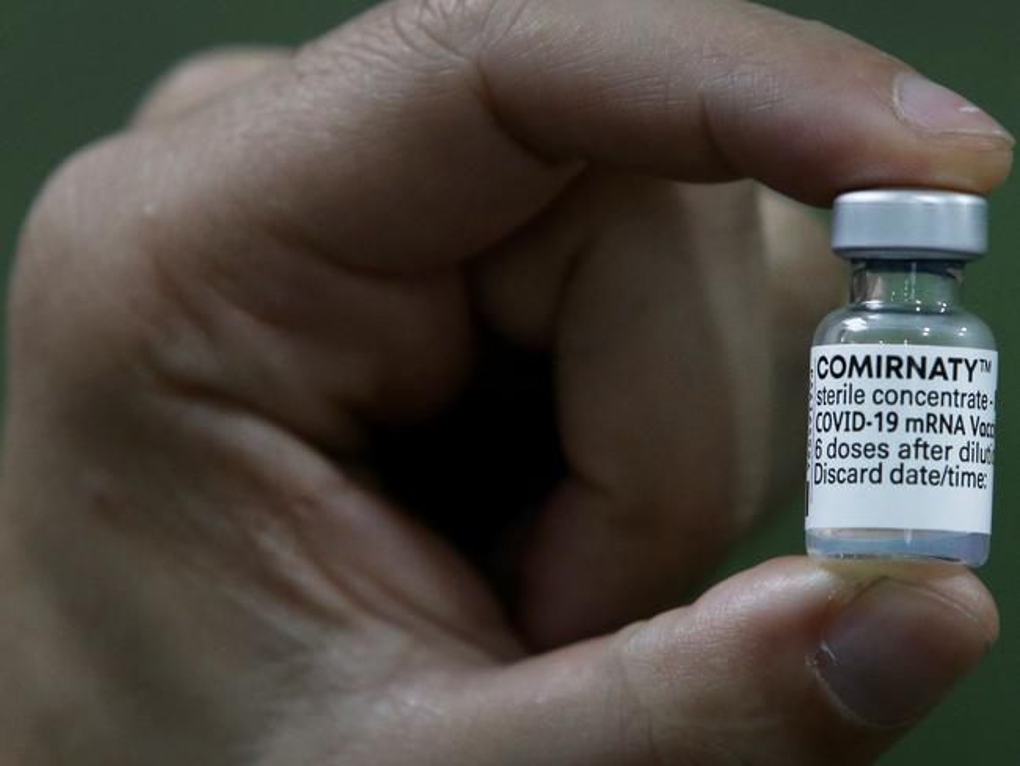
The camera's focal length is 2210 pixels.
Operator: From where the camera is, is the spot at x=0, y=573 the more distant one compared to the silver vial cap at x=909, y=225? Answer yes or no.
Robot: yes
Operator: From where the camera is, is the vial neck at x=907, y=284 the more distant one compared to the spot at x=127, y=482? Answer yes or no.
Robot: no
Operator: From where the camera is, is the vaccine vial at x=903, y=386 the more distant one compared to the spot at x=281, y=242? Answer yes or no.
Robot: no
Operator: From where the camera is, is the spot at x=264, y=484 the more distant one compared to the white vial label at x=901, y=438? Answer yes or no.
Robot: yes
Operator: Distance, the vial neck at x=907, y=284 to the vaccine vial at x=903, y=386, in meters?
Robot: about 0.014 meters
